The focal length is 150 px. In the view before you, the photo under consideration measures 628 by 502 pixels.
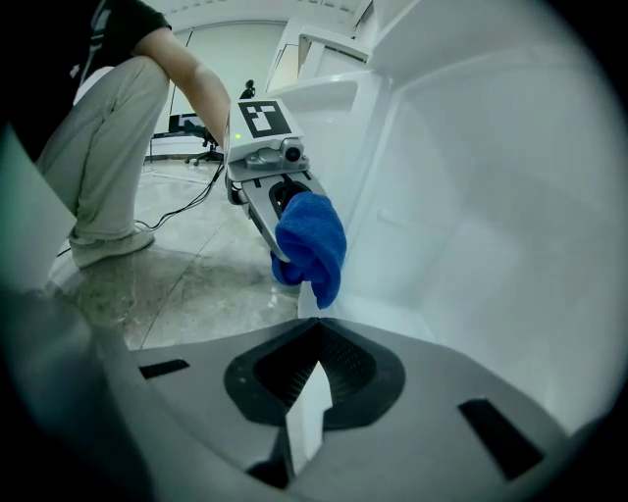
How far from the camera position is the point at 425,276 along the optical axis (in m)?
0.212

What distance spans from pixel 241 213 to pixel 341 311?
0.544 meters

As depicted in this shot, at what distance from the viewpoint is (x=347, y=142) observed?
16.1 centimetres

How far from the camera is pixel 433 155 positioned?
13.7 centimetres

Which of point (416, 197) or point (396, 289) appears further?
point (396, 289)

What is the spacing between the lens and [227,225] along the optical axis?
0.463 m

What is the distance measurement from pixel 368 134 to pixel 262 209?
150mm

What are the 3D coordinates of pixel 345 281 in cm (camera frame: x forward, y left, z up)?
(23.4, -5.0, -5.6)

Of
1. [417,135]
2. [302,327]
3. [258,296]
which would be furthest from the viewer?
[258,296]

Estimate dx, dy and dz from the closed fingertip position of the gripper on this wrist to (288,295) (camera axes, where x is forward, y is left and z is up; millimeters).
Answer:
(192, 47, -48)

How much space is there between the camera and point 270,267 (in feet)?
1.163

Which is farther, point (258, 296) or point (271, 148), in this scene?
point (258, 296)

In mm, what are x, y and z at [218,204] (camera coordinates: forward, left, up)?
(594, 441, 197)

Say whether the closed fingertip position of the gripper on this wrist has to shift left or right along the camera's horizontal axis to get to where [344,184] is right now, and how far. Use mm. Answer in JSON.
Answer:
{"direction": "right", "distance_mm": 46}

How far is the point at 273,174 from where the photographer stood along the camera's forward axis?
159 millimetres

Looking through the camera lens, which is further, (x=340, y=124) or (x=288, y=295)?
(x=288, y=295)

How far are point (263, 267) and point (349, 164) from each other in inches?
11.45

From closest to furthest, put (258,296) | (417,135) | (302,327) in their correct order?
(302,327)
(417,135)
(258,296)

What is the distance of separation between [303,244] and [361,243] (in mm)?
117

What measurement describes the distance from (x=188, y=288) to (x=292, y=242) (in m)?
0.283

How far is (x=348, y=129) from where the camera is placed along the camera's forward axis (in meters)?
0.155

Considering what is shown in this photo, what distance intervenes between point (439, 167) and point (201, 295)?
440mm

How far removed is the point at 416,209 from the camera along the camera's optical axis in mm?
174

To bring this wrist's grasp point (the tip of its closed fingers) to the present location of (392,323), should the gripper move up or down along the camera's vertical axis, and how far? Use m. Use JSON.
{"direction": "down", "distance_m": 0.069}

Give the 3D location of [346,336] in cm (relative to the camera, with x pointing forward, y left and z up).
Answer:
(7.7, -1.8, -5.1)

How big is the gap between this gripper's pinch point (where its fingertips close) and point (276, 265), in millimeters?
68

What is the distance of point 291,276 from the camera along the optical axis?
0.157m
